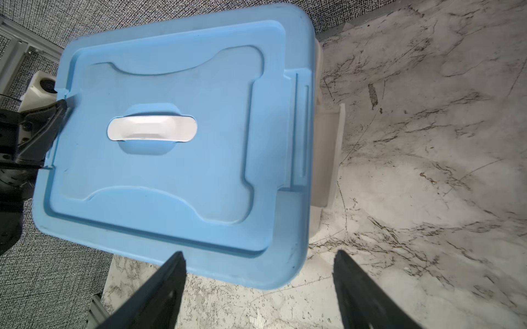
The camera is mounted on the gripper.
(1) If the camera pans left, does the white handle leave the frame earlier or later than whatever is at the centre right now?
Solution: later
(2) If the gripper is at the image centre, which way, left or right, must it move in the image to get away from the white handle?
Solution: right
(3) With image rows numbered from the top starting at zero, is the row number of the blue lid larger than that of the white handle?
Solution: yes
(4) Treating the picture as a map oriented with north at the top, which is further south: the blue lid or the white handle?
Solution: the blue lid
